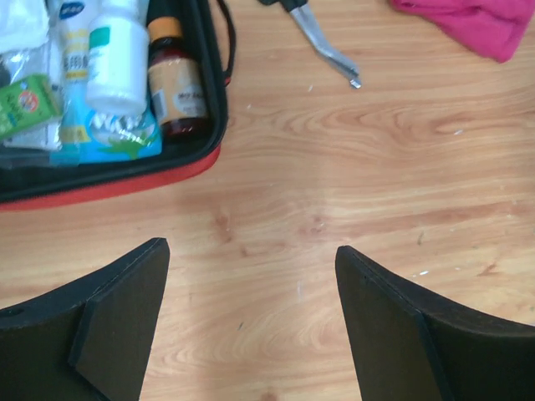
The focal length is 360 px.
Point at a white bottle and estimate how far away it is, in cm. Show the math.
Pixel: (116, 91)
Edges: (90, 56), (147, 58)
Apparent size = √((147 - 90)² + (58 - 56)²) = 57 px
True size ≈ 4.2 cm
Depth = focal length · true size / apparent size = 360 · 4.2 / 57 = 26.5 cm
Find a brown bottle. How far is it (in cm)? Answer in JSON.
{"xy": [175, 83], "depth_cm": 28.6}
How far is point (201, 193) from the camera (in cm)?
33.8
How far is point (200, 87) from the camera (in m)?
0.296
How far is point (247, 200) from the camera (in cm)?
34.3
